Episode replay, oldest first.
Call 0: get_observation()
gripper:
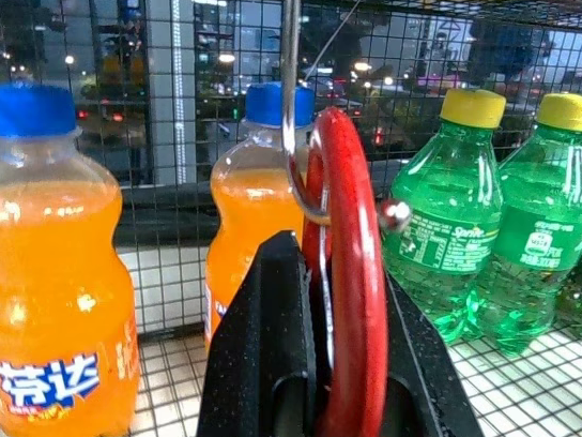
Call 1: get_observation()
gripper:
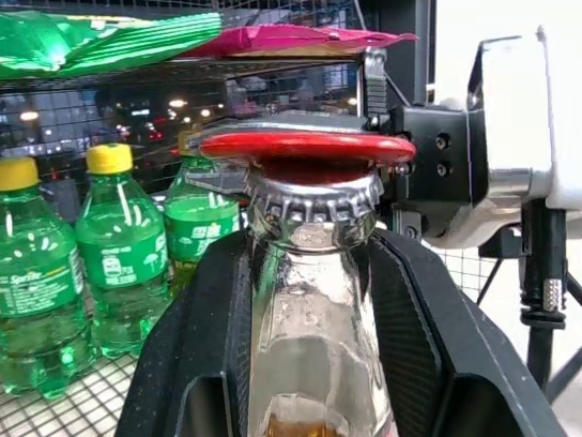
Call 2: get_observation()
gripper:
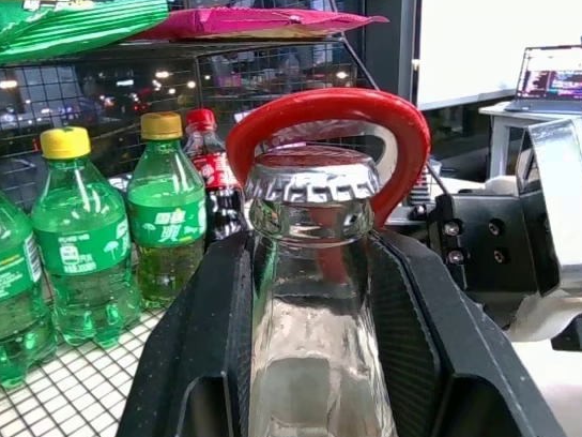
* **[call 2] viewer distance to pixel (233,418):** 6.5 cm
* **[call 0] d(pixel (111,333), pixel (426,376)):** 14.8 cm
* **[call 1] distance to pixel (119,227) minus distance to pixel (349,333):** 18.4 cm
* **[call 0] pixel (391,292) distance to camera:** 7.3 cm
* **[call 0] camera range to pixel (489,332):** 29.3 cm
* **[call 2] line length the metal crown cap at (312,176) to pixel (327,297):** 2.7 cm
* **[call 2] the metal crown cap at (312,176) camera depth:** 8.4 cm
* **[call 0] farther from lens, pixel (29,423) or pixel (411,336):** pixel (29,423)
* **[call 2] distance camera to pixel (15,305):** 26.3 cm
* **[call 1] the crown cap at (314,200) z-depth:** 8.2 cm
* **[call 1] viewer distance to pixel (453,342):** 6.5 cm
